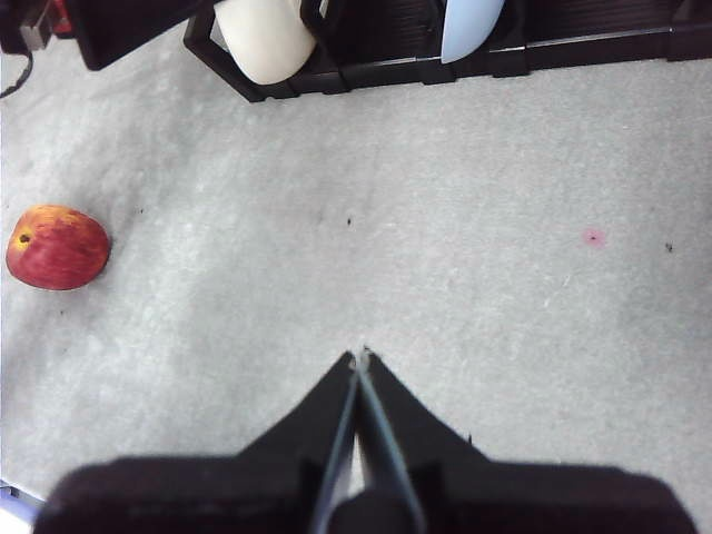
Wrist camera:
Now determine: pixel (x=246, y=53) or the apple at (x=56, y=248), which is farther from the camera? apple at (x=56, y=248)
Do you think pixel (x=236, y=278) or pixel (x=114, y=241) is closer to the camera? pixel (x=236, y=278)
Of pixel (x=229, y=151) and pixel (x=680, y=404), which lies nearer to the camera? pixel (x=680, y=404)
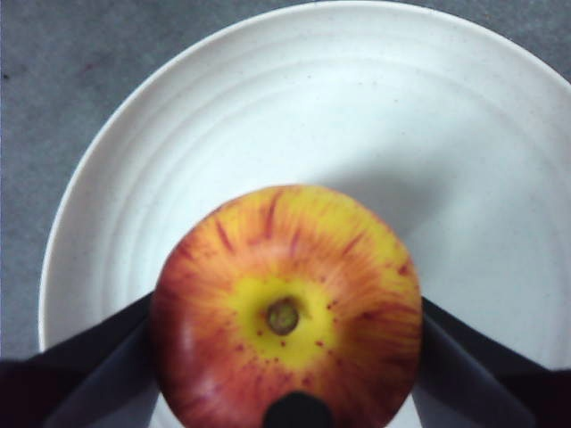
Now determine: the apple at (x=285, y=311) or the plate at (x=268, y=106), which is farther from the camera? plate
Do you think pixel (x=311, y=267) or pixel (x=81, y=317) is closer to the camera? pixel (x=311, y=267)
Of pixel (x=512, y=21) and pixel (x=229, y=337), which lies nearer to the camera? pixel (x=229, y=337)
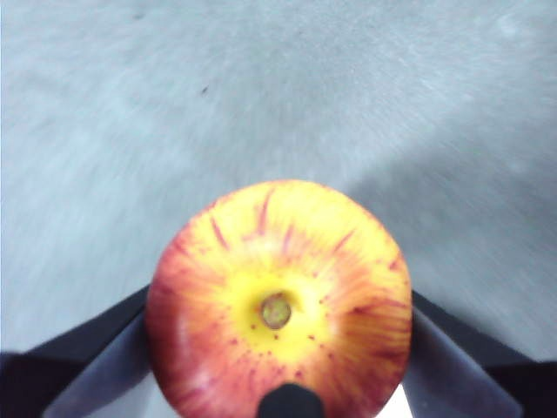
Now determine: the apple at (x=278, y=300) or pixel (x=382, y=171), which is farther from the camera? pixel (x=382, y=171)
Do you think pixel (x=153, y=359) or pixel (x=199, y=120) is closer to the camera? pixel (x=153, y=359)
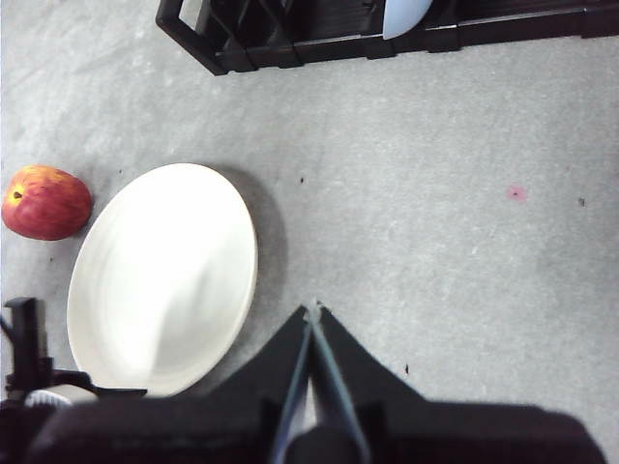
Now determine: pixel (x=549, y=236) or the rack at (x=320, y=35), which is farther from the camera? rack at (x=320, y=35)
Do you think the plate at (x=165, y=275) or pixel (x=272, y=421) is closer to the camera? pixel (x=272, y=421)
